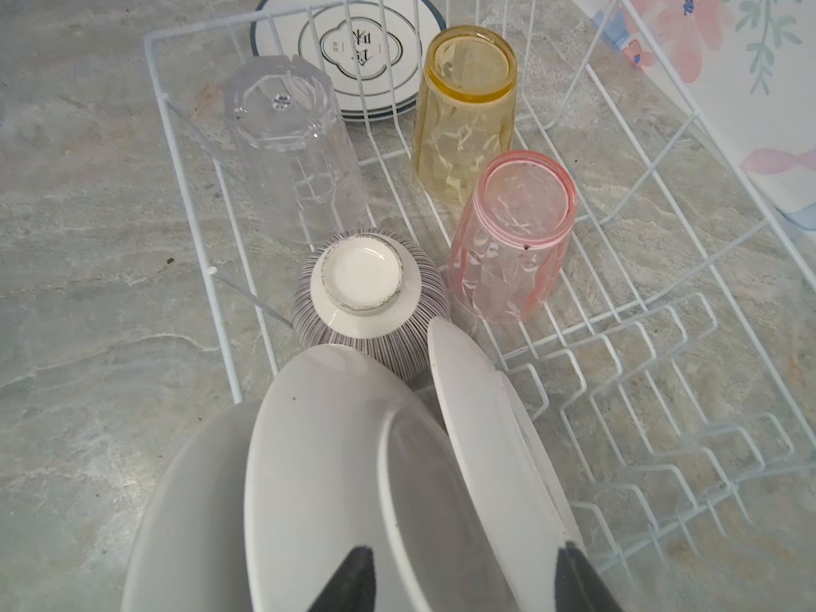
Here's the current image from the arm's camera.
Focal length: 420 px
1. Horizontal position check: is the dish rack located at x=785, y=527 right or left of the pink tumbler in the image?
right
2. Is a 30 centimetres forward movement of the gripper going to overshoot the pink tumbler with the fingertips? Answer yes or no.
yes
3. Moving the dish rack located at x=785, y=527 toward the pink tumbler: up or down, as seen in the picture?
up
